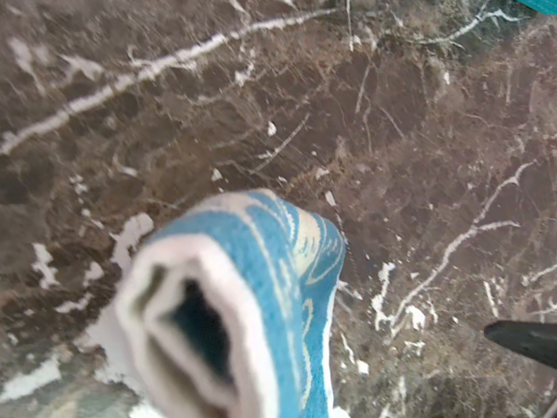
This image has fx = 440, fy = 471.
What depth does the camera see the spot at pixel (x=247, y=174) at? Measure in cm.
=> The depth is 28.0 centimeters.
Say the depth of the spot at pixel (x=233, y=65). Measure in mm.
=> Its depth is about 274 millimeters.
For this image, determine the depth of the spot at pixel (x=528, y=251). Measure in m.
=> The camera is 0.500 meters from the spot at pixel (x=528, y=251).
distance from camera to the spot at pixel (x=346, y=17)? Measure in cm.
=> I'd say 33.6 centimeters.
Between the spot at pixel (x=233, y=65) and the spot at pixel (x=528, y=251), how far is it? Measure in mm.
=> It comes to 400 millimeters.
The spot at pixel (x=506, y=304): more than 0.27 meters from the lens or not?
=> Yes.
